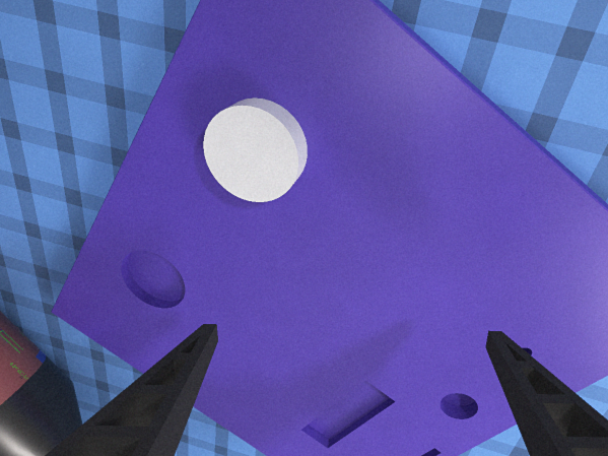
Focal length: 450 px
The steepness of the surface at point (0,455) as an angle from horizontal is 50 degrees.
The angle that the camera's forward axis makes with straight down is 33 degrees.
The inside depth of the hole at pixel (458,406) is 0.8 centimeters.
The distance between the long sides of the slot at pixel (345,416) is 1.8 centimeters.
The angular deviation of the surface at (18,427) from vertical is 20 degrees.
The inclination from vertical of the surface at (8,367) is 8 degrees.
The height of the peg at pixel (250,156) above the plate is 1.0 centimeters.
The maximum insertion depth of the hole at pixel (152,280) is 0.5 centimeters.
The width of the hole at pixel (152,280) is 3.1 centimeters.
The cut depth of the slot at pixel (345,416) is 0.5 centimeters.
